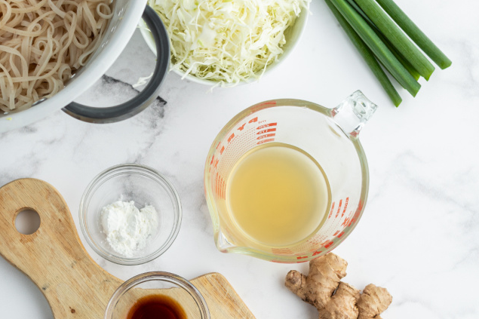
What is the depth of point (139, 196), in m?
0.918
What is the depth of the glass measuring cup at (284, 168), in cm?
89.5
